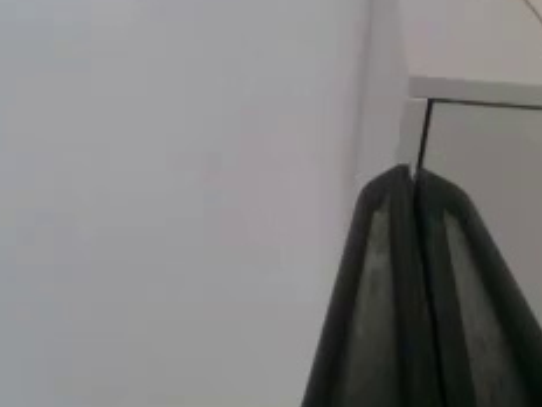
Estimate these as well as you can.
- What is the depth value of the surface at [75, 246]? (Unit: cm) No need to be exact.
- 66 cm
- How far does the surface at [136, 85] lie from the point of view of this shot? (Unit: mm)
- 572 mm
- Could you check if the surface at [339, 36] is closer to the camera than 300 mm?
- No
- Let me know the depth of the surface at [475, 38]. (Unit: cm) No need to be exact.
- 30 cm
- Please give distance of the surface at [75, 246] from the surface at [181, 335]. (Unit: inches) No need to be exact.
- 5 in
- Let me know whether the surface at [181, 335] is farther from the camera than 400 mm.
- Yes
